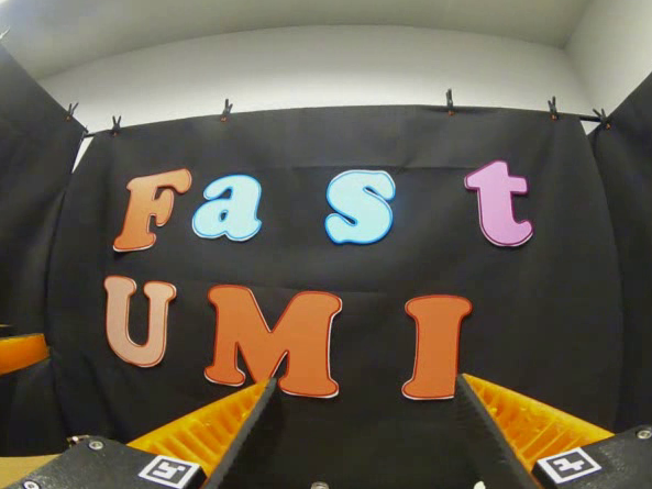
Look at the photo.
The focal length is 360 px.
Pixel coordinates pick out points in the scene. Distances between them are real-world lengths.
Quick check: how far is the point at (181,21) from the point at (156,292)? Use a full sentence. The actual distance between the point at (181,21) and the point at (156,292) is close to 234.2cm.
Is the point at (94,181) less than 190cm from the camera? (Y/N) Y.
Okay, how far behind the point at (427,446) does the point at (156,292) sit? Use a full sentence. The depth gap between the point at (427,446) and the farther point at (156,292) is 15.6cm.
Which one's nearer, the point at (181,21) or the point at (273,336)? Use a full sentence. Of the point at (181,21) and the point at (273,336), nearest the camera position is the point at (273,336).
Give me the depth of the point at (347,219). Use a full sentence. The point at (347,219) is at a depth of 88.0cm.
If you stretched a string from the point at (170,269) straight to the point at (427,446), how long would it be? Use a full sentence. The real-world distance between the point at (170,269) and the point at (427,446) is approximately 82.6cm.
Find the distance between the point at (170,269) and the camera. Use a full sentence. From the lens, the point at (170,269) is about 88.6cm away.
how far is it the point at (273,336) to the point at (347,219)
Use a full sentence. The distance from the point at (273,336) to the point at (347,219) is 37.7cm.
